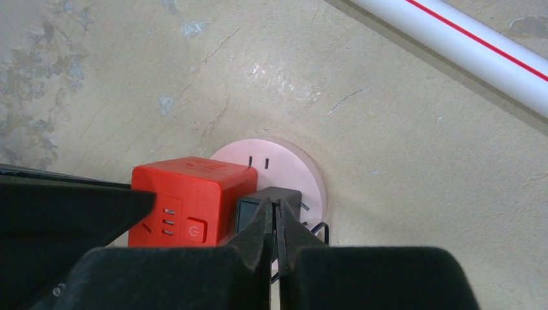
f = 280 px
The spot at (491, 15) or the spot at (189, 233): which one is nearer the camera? The spot at (189, 233) is nearer the lens.
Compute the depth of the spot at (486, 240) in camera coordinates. It's about 19.6 cm away.
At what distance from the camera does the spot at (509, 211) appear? That's 19.1 cm.
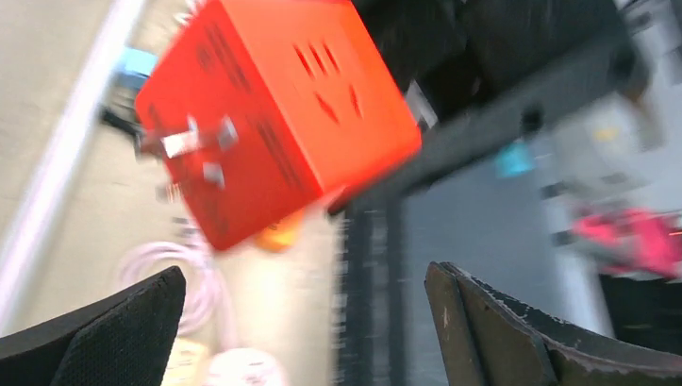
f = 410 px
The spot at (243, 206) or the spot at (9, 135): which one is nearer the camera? The spot at (243, 206) is nearer the lens.
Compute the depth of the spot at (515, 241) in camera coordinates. It's about 77.3 cm away.
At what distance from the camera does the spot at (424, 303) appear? That's 59.3 cm.
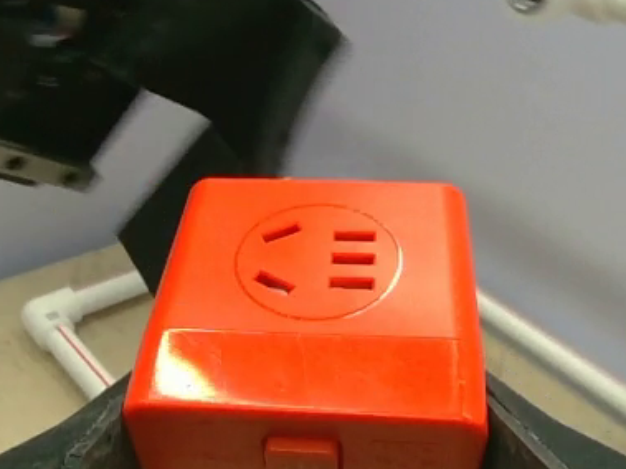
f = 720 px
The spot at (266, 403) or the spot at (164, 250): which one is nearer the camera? The spot at (266, 403) is nearer the lens.
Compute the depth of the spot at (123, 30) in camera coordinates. It's about 20.3 cm away.
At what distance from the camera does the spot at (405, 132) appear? That's 80.2 cm.
